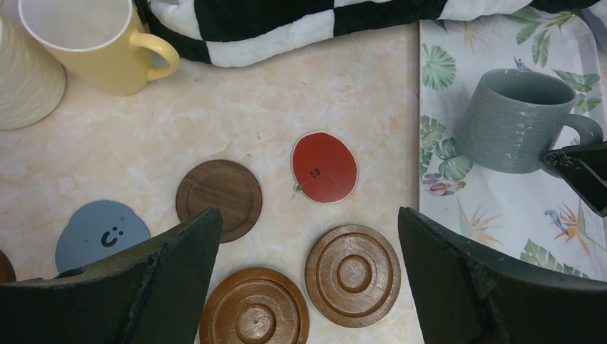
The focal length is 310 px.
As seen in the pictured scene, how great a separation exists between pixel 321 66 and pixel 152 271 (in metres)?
0.359

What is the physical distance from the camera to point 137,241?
0.310 m

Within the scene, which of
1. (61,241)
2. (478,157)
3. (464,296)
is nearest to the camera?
(464,296)

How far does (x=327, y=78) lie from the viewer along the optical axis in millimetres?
396

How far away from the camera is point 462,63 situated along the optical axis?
1.442 ft

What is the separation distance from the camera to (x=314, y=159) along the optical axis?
1.210 ft

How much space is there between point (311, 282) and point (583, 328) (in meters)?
0.296

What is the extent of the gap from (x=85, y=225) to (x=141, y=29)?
0.196 m

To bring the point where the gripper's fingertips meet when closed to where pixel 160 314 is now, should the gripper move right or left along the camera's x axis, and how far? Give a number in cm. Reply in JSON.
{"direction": "left", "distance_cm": 4.2}

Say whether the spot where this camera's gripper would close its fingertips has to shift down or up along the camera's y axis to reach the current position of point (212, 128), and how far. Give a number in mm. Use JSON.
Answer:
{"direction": "up", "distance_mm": 69}

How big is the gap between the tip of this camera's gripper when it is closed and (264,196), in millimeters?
205

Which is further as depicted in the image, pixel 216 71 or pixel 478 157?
pixel 216 71

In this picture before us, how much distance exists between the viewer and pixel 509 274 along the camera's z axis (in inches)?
2.69

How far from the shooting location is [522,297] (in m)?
0.062

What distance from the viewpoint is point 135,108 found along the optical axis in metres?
0.339

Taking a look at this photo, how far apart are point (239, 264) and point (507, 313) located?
29.2 cm

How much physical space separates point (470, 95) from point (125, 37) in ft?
1.368

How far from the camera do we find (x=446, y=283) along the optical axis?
0.315 feet

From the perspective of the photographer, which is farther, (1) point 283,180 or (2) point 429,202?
(2) point 429,202

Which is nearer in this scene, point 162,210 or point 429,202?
point 162,210

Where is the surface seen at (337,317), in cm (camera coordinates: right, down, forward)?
(3.1, 15.4, 32.9)

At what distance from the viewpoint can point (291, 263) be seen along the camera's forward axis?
0.338 meters

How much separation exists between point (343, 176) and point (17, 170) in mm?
338

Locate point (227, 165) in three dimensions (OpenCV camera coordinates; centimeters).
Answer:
(-8.9, -0.7, 34.1)

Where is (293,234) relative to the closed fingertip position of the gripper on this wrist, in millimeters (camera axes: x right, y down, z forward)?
(-16, 50, 196)

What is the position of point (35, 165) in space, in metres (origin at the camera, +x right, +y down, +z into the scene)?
(-0.274, -0.007, 0.307)

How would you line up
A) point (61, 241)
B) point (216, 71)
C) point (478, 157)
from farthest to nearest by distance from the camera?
1. point (216, 71)
2. point (478, 157)
3. point (61, 241)
